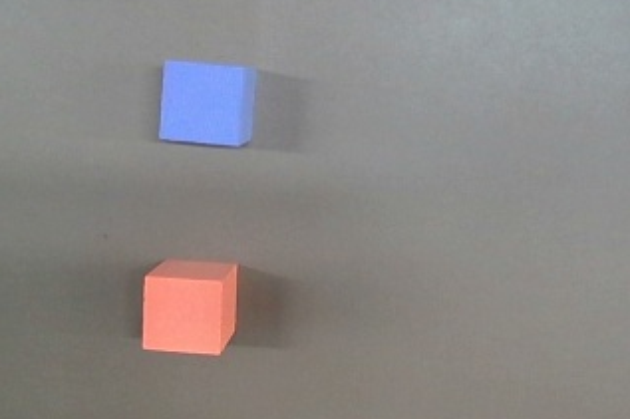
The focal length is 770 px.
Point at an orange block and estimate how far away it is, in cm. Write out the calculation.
Position in the image: (189, 308)
Edge pixels: (142, 307), (237, 307)
Apparent size = 237 − 142 = 95 px
True size ≈ 7.5 cm
Depth = focal length × true size / apparent size = 770 × 7.5 / 95 = 60.8 cm
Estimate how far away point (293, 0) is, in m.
0.625
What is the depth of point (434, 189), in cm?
64.4
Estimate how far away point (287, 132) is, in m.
0.639
